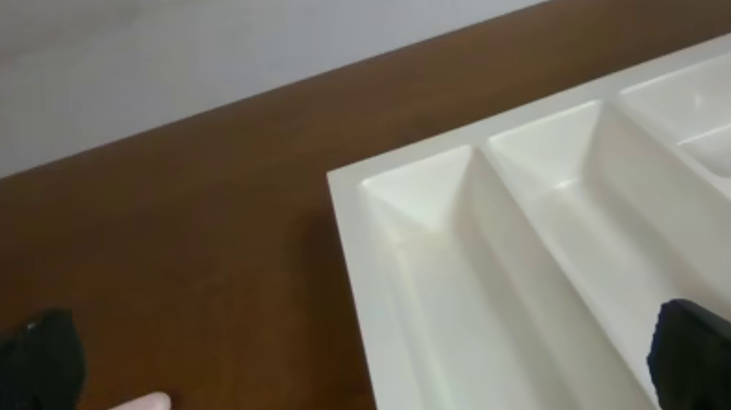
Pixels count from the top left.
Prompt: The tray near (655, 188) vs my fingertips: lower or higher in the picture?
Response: higher

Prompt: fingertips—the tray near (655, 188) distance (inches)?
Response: 10.5 in

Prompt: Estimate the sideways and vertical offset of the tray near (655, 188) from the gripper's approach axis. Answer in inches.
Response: 5.9 in right / 3.8 in down

